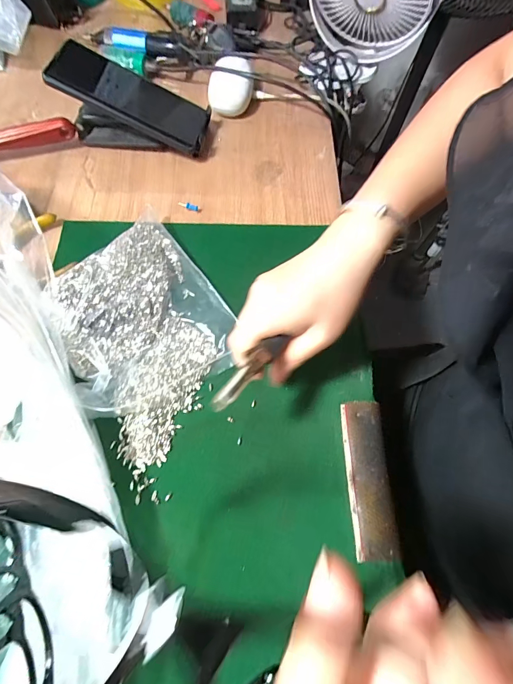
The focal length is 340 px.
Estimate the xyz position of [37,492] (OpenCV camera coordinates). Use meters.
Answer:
(-0.166, 0.115, 0.260)

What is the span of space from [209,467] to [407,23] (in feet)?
1.878

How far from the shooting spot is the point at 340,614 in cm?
7.8

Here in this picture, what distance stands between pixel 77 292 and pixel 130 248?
7.1cm

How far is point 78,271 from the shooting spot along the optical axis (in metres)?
0.319

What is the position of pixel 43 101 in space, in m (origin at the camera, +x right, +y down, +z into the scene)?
(-0.280, -0.316, 0.450)

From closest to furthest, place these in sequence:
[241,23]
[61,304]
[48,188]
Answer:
1. [61,304]
2. [48,188]
3. [241,23]

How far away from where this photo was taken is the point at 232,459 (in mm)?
284

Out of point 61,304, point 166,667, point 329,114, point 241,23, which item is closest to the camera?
point 166,667

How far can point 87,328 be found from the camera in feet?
0.979

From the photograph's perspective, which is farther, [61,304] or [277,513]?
[61,304]

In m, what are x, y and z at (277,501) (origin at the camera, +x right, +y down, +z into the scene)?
(0.017, 0.126, 0.271)

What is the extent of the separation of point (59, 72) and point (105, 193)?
0.440 ft

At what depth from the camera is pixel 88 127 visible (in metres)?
0.419

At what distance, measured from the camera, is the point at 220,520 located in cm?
26.5

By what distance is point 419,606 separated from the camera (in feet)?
0.316

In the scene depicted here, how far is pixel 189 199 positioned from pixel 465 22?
0.808 meters

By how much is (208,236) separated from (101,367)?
0.178 m

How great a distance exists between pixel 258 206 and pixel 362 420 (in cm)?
25.6

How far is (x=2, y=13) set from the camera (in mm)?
429

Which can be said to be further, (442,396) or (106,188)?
(106,188)

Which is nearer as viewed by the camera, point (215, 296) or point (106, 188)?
point (215, 296)

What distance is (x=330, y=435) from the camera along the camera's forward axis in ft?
0.958
